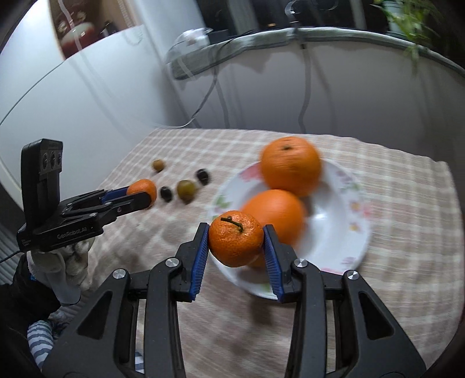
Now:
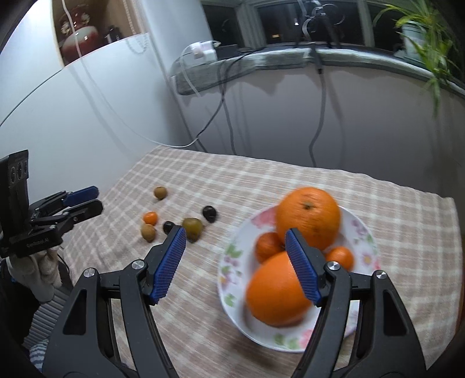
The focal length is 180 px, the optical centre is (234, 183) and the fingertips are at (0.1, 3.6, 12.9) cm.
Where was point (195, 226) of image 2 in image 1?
[189, 187]
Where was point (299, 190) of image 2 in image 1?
[279, 139]
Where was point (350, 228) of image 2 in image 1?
[335, 178]
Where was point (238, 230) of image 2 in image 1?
[227, 186]
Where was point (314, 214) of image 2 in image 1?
[292, 154]
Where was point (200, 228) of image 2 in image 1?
[194, 190]
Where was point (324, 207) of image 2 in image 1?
[302, 149]
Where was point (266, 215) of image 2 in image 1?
[254, 170]
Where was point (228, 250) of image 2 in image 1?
[217, 202]
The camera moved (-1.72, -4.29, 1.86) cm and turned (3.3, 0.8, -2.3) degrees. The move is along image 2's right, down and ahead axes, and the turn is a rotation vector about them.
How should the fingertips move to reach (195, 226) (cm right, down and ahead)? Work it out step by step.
In image 1: (189, 187)
Lens distortion: too large to triangulate
Depth by eye ≈ 24.5 cm
Right of the camera ≈ -5.4 cm
Down from the camera ≈ 6.1 cm
From the fingertips = (right, down, depth) − fingertips = (-5.4, 6.1, 24.5) − (0.1, 3.6, 12.9) = (-5.5, 2.5, 11.6) cm
Between the fingers? no
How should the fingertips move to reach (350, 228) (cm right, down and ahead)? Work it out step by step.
In image 1: (335, 178)
Lens distortion: too large to triangulate
Depth by eye ≈ 17.4 cm
Right of the camera ≈ 13.7 cm
Down from the camera ≈ 5.2 cm
From the fingertips = (right, down, depth) − fingertips = (13.7, 5.2, 17.4) − (0.1, 3.6, 12.9) = (13.6, 1.6, 4.5) cm
Between the fingers? no
